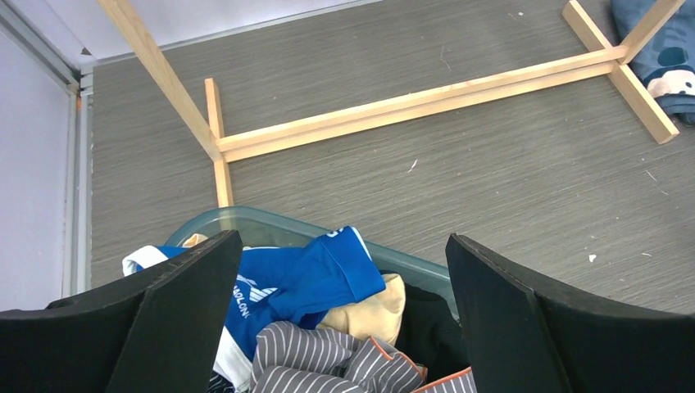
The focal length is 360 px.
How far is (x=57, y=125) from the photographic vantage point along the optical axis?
1.761 ft

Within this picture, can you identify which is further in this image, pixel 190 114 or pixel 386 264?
pixel 190 114

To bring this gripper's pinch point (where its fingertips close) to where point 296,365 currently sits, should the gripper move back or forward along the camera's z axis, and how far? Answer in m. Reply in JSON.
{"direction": "forward", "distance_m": 0.102}

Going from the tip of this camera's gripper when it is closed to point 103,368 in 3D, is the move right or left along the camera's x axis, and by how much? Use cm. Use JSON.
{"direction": "left", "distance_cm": 4.3}

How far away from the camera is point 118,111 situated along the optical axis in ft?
1.76

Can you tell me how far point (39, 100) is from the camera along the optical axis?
0.52 m

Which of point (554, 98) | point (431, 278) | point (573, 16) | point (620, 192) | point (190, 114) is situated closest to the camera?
point (431, 278)

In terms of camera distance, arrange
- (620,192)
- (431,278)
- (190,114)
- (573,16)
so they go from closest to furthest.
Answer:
(431,278) < (190,114) < (620,192) < (573,16)

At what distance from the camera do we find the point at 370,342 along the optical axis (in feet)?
0.89

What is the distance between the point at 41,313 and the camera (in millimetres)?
55

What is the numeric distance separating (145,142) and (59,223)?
0.16 m

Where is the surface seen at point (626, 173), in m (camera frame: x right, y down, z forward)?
(0.372, -0.033, 0.466)

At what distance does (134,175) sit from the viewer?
48.8 centimetres

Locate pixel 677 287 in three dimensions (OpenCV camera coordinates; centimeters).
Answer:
(38.1, 10.3, 40.4)

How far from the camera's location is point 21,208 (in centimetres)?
42.8

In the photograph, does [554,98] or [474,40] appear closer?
[554,98]

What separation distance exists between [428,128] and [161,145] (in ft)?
1.25

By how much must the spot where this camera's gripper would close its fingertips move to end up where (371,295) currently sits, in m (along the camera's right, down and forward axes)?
(0.023, 0.064, 0.149)

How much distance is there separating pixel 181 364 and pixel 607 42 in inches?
26.86

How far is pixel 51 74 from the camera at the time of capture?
0.56m

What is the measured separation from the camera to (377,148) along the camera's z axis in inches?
19.40

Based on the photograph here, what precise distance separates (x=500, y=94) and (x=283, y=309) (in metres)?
0.43

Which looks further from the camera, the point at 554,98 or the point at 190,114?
the point at 554,98

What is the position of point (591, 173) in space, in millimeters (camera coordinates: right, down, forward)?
(326, -34, 468)

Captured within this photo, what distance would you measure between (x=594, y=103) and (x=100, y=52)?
786 millimetres

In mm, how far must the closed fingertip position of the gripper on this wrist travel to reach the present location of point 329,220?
303

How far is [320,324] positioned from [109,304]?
250 mm
